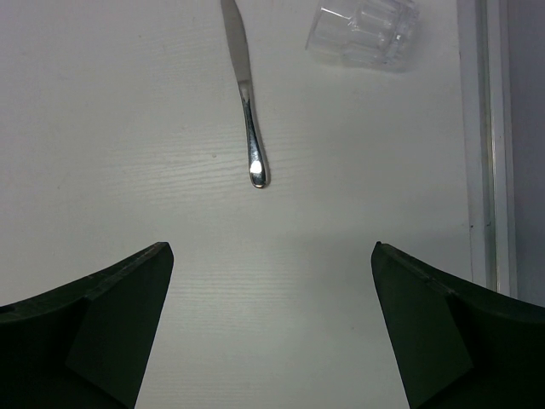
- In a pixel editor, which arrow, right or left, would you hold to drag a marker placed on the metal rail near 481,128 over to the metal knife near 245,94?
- left
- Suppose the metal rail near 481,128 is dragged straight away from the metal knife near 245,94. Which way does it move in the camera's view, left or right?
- right
